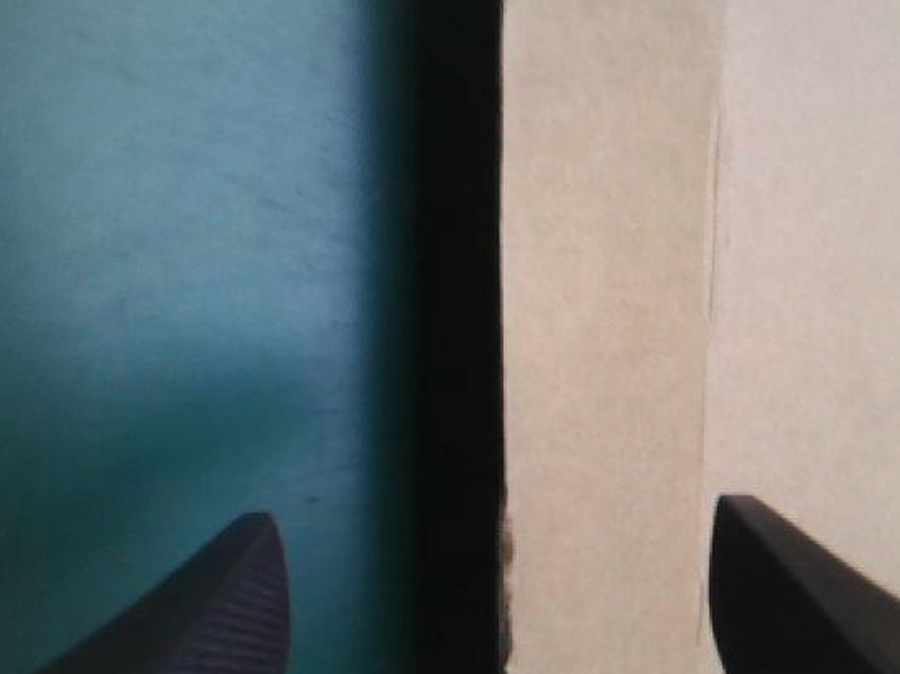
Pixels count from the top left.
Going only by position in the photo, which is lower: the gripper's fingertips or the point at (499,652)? The point at (499,652).
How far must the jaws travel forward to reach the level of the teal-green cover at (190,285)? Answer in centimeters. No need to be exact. Roughly 6 centimeters.
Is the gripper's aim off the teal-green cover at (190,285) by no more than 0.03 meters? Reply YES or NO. NO
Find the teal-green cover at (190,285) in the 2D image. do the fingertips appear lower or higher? Lower.
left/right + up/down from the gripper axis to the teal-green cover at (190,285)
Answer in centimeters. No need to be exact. Left: 6 centimeters / up: 3 centimeters.
